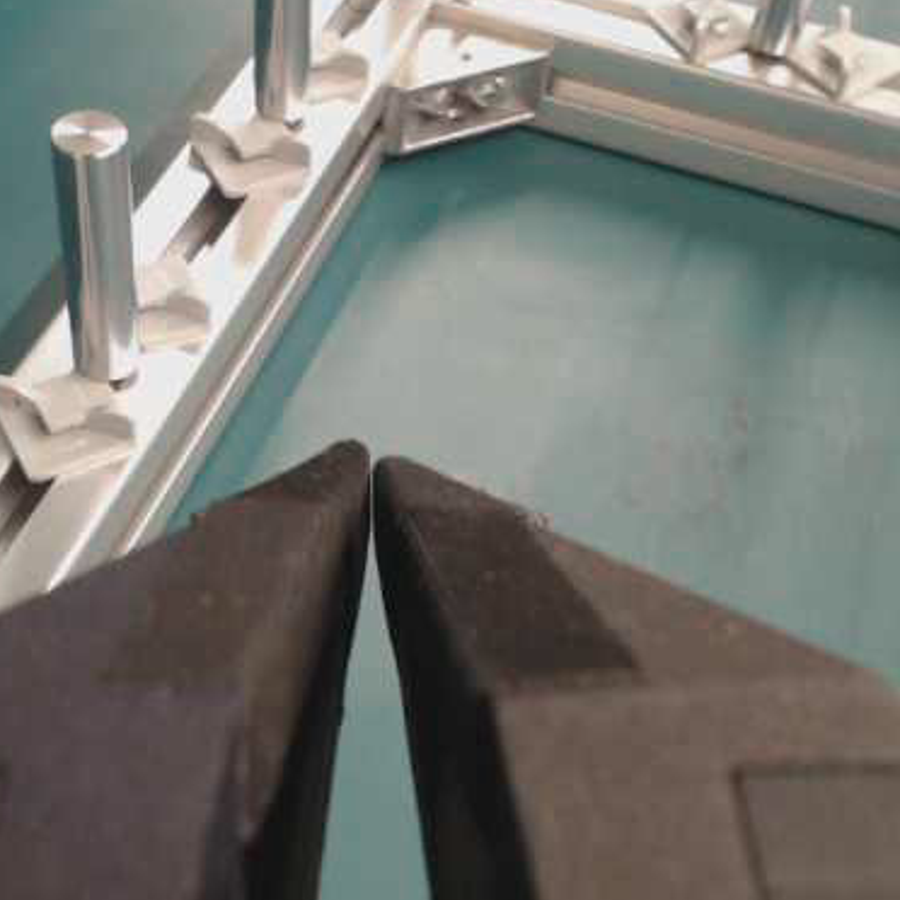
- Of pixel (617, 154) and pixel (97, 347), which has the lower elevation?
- Pixel (617, 154)
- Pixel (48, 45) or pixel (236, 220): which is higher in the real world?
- Pixel (236, 220)
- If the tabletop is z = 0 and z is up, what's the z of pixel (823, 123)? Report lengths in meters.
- 0.022 meters
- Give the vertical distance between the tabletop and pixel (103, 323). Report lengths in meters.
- 0.043 meters
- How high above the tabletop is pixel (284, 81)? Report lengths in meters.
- 0.041 meters
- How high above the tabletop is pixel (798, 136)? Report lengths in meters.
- 0.015 meters
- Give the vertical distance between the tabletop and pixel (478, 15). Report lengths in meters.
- 0.025 meters
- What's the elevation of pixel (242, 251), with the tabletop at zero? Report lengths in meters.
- 0.026 meters
